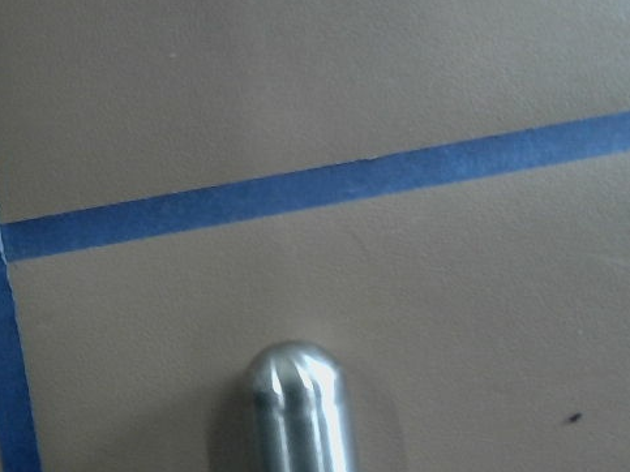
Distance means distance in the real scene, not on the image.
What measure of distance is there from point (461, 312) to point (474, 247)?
1.7 centimetres

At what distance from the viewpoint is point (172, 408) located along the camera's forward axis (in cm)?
14.9

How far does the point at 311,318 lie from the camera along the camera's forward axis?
151mm

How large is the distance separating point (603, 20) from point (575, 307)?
7.3cm

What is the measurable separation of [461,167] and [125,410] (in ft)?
0.338

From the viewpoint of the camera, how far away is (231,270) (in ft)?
0.495

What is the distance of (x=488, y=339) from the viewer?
0.153 m

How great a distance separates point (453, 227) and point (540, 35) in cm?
5.3

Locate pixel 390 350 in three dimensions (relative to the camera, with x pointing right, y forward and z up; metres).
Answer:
(0.019, 0.152, -0.028)

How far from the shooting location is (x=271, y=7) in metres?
0.153

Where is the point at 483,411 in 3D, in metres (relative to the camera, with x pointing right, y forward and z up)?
(0.041, 0.152, -0.043)

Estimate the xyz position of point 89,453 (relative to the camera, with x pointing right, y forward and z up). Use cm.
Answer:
(-5.6, 14.9, -5.4)

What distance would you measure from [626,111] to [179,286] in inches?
4.74

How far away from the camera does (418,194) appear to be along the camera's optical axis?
6.03 inches

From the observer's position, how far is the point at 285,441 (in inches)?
5.30

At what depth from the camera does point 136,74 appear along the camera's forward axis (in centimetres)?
15.1

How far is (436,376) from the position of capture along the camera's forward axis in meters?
0.152
